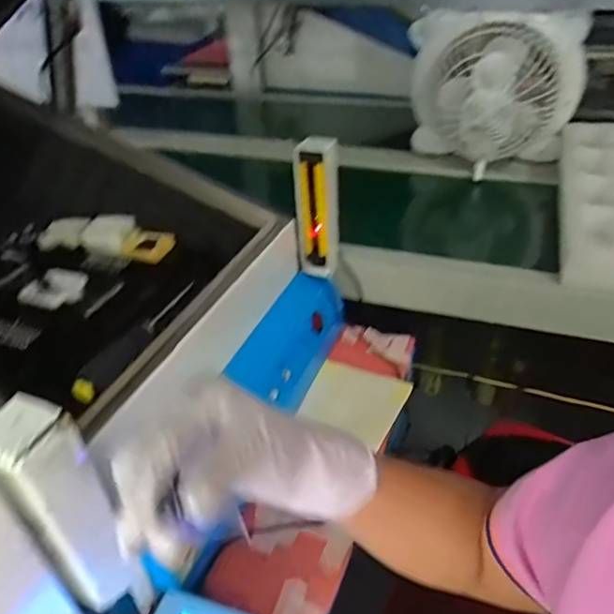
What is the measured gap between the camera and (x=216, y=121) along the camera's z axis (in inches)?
61.84

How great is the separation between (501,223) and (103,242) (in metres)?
0.667

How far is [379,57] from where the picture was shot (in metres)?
1.342

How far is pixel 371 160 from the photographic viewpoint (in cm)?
98.8

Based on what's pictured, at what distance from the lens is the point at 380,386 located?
624 millimetres

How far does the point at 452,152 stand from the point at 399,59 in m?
0.508

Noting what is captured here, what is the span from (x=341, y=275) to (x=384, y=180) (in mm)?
348

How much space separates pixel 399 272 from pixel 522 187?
35.3 cm

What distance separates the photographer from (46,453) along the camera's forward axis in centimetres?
27.9

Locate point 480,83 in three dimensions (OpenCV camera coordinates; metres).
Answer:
(0.247, -0.317, 0.786)

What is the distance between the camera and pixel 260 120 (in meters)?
1.462

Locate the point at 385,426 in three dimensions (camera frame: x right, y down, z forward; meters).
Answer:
(0.085, 0.129, 0.580)

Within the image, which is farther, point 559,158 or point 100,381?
point 559,158

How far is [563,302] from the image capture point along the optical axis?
63.3 cm

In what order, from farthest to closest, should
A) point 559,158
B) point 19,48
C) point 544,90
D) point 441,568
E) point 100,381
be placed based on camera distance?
point 19,48 → point 559,158 → point 544,90 → point 100,381 → point 441,568

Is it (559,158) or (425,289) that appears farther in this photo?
(559,158)

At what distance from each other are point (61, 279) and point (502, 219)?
721mm

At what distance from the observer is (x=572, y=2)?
762mm

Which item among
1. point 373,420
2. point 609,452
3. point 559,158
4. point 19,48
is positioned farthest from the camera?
point 19,48

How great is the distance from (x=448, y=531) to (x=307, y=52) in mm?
1336

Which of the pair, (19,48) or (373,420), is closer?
(373,420)

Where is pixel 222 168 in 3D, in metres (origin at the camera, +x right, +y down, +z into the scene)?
(-0.187, -0.307, 1.225)

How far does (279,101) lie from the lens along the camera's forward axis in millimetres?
1353
